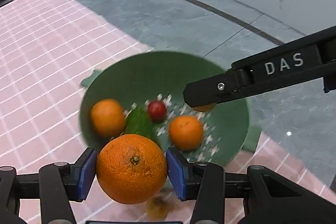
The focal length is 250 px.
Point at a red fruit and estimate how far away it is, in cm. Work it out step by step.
Position in the image: (156, 110)
Endpoints: (153, 100), (161, 122)
Size in the image = √((161 − 153)² + (122 − 100)²) = 23 px
True size ≈ 3.3 cm
Depth = focal length × true size ÷ size in the image = 250 × 3.3 ÷ 23 = 35.9 cm
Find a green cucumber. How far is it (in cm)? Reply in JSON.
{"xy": [140, 122], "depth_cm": 28.3}
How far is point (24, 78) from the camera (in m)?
0.450
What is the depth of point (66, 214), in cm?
6.6
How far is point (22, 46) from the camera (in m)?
0.530
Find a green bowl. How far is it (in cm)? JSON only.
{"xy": [166, 68], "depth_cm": 34.5}
